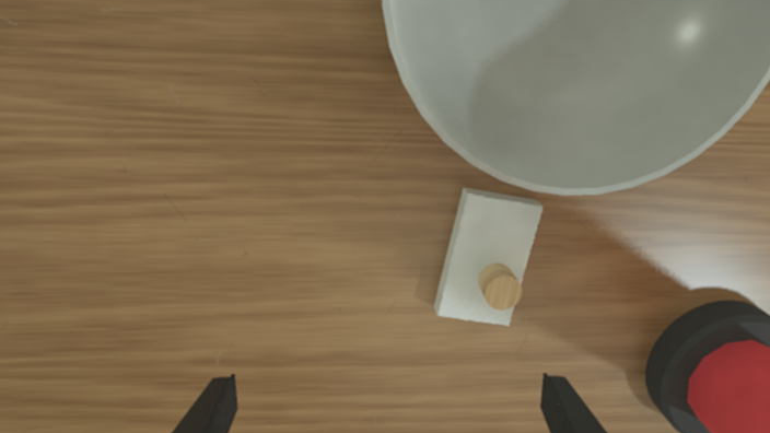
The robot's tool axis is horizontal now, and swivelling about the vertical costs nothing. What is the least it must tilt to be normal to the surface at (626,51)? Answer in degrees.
55
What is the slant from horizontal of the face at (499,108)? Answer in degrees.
45
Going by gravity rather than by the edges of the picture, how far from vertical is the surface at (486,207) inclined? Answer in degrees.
90
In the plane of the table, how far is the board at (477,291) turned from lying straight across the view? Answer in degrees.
79
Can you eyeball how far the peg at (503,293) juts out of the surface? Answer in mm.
16
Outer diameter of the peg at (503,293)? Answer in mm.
20
